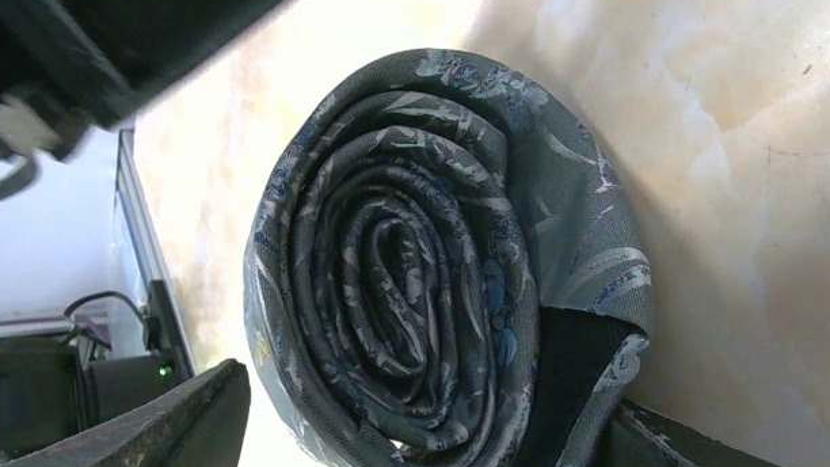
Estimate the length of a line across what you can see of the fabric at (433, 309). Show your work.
Real size ≈ 8.5 cm
Edges: (247, 252), (636, 371)
Size in pixels = √((636 − 247)² + (371 − 252)²) = 407 px
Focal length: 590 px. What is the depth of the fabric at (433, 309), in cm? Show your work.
Distance = focal length × real size ÷ size in pixels = 590 × 8.5 ÷ 407 = 12.3 cm
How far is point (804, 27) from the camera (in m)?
0.10
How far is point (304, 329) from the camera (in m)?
0.13
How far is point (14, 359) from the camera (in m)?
0.40
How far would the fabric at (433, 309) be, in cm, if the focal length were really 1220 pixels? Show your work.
Distance = focal length × real size ÷ size in pixels = 1220 × 8.5 ÷ 407 = 25.5 cm
